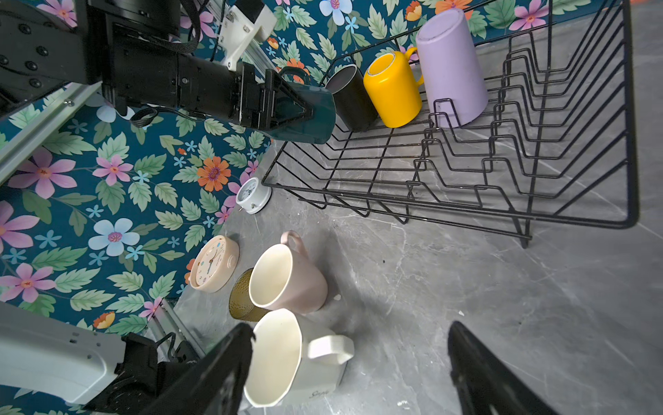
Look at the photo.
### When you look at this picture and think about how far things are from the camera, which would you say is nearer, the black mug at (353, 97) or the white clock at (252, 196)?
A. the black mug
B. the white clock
A

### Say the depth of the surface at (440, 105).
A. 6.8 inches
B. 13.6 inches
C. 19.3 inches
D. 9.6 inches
B

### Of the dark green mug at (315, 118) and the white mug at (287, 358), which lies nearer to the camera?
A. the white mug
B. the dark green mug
A

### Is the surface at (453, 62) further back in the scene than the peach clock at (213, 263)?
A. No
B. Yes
A

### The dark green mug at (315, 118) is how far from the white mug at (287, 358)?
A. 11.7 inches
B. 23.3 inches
A

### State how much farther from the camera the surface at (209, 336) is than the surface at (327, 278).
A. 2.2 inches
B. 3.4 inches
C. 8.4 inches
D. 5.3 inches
B

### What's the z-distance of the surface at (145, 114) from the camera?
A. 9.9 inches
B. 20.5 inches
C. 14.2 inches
A

